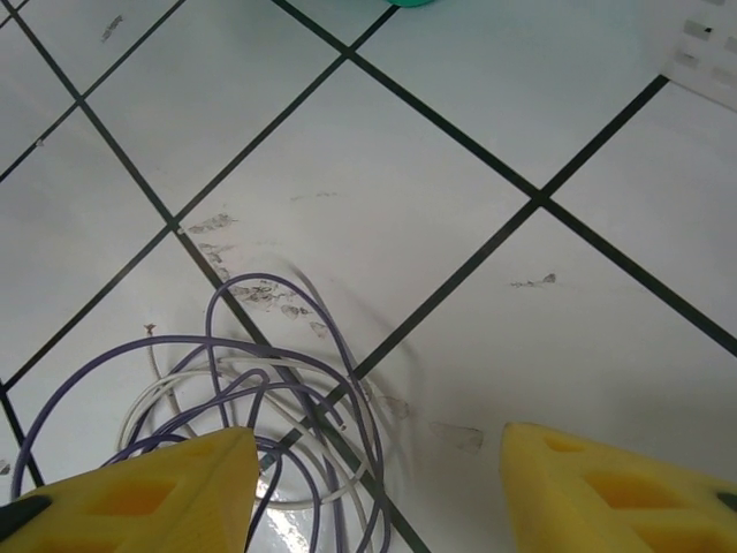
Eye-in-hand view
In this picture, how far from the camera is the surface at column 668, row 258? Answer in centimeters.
13.0 cm

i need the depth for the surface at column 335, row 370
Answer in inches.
5.9 in

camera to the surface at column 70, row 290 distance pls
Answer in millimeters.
191 mm

